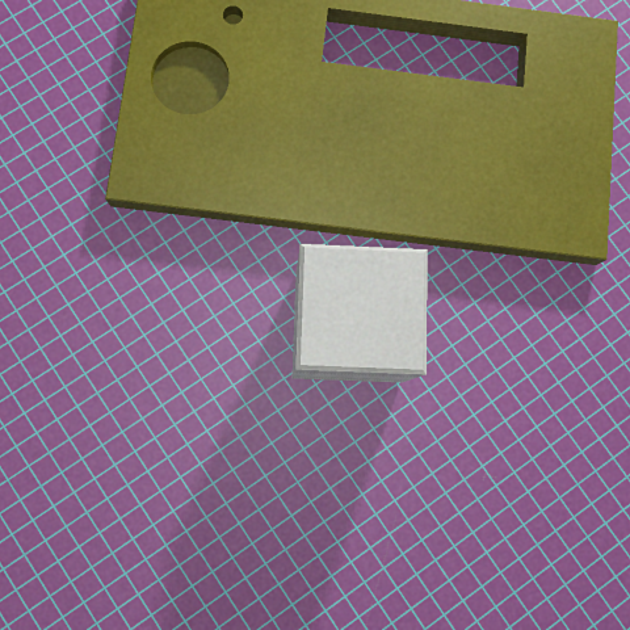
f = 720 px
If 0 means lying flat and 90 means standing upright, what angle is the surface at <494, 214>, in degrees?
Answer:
0
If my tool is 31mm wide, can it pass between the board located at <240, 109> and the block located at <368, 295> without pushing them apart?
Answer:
No
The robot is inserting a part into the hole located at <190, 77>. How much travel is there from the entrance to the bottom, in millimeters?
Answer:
5
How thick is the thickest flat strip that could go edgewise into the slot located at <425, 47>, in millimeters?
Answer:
24
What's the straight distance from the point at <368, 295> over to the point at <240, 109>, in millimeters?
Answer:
102
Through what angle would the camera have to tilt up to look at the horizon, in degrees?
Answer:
81
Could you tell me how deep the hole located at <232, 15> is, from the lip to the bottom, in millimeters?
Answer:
6
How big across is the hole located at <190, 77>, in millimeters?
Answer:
31
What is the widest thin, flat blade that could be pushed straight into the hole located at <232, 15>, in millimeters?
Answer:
8
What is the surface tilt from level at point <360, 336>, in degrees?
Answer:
0
